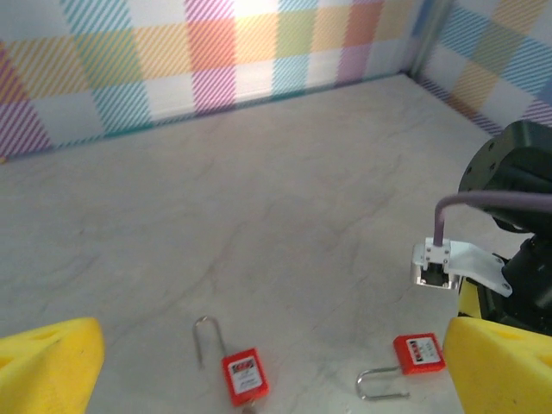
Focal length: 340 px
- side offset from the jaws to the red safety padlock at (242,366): left by 0.030 m
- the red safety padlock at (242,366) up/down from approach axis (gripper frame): down by 0.230 m
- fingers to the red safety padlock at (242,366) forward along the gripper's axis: 0.175 m
